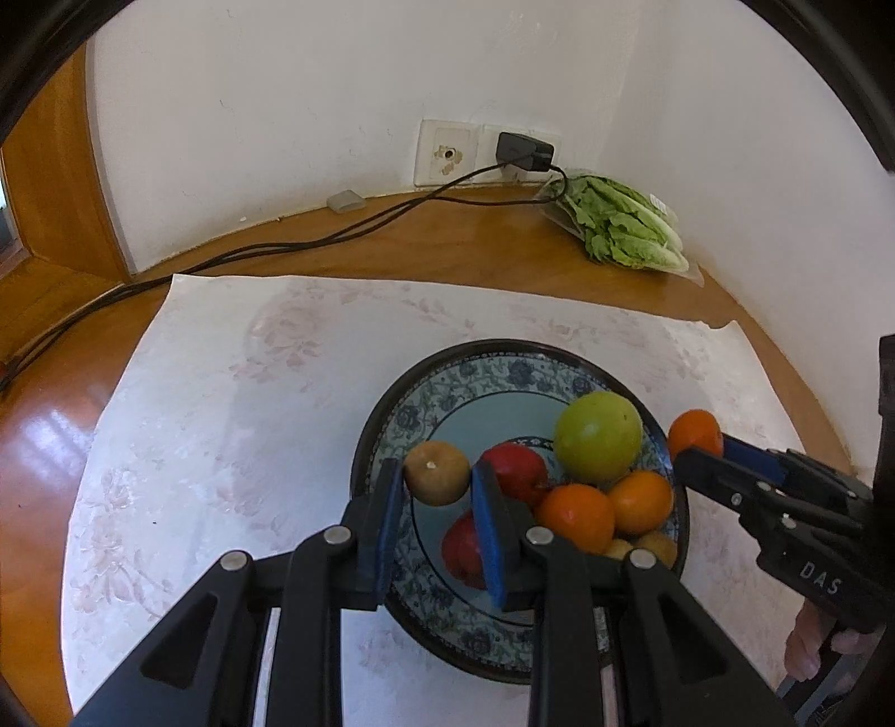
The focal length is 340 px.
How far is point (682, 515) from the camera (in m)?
0.138
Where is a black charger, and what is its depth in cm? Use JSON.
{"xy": [526, 151], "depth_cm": 34.0}
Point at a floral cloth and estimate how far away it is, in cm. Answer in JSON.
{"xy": [251, 391], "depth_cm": 17.0}
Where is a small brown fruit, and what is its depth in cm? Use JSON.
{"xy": [436, 478], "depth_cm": 11.3}
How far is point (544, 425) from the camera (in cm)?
17.9
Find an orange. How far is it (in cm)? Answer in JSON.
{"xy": [693, 430], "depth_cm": 12.7}
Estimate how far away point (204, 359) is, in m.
0.178
